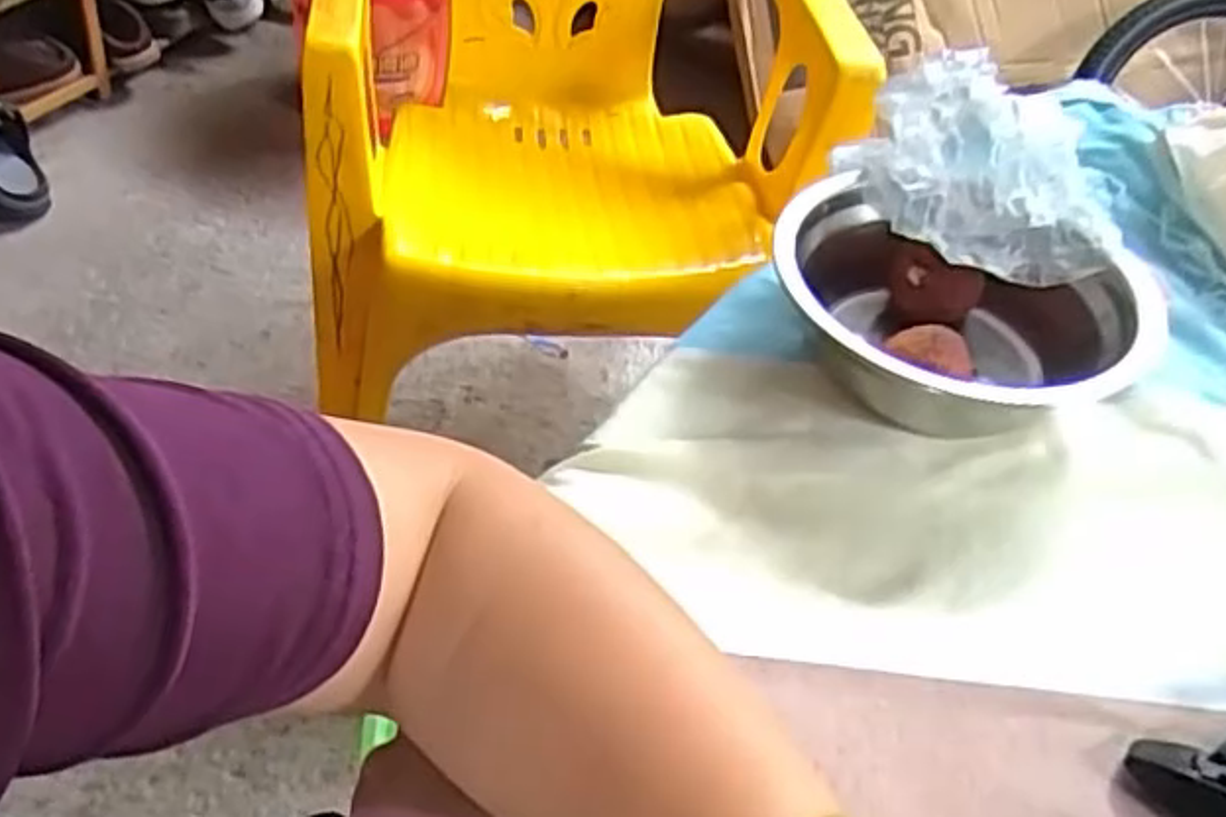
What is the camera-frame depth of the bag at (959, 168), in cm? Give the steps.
Edge pixels: (880, 88), (1108, 265)
Physical size parallel to the image plane: about 11.2 cm
Size in pixels = sqrt((1108 - 880)^2 + (265 - 88)^2) = 289 px
Focal length: about 1110 px
Distance = focal length * physical size / size in pixels = 1110 * 11.2 / 289 = 43.0 cm
